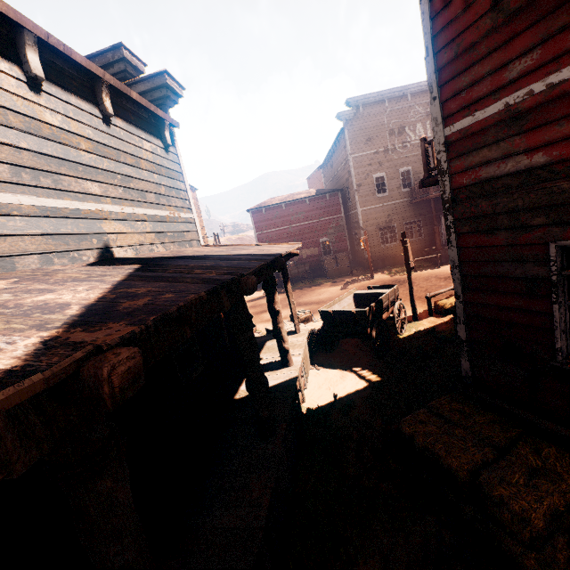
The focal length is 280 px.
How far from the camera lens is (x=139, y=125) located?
559 cm

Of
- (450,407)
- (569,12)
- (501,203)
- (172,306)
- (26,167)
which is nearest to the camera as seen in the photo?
(172,306)

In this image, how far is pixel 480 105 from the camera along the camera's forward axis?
3594mm

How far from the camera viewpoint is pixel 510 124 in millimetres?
3348

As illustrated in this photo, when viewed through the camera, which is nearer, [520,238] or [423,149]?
[520,238]

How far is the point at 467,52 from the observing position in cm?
359

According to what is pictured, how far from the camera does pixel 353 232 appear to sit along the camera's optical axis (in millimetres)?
25109

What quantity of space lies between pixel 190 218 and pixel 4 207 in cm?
408

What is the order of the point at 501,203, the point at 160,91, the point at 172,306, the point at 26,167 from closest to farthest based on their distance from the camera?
the point at 172,306
the point at 26,167
the point at 501,203
the point at 160,91

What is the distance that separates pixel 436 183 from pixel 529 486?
757cm

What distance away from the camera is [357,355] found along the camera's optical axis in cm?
898

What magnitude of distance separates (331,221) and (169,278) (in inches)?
934

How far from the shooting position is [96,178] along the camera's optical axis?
14.1ft

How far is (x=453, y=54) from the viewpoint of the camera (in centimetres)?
372

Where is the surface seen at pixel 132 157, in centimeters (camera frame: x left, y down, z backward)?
(280, -234, -522)

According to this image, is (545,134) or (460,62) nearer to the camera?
(545,134)

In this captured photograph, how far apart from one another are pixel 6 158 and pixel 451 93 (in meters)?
5.49

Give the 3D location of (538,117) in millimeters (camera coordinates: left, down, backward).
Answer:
(-2752, -1824, -3096)

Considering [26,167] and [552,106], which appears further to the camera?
[26,167]

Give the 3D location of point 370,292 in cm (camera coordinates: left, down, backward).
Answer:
(-307, 27, -1030)

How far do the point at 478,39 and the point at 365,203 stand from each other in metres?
19.4

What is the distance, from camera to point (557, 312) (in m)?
3.34

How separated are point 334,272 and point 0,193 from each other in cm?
2196
